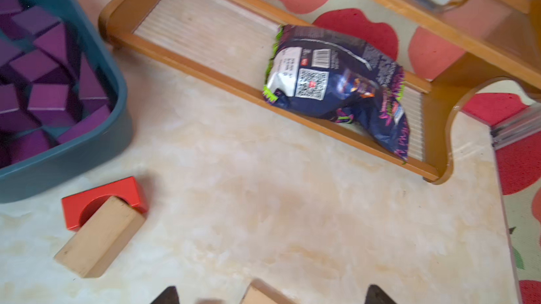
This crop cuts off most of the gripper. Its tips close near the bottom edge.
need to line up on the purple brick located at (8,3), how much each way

Shift it 11 inches to the left and 5 inches up.

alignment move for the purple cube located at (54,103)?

8 inches to the left and 2 inches up.

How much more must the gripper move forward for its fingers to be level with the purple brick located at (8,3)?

9 inches or so.

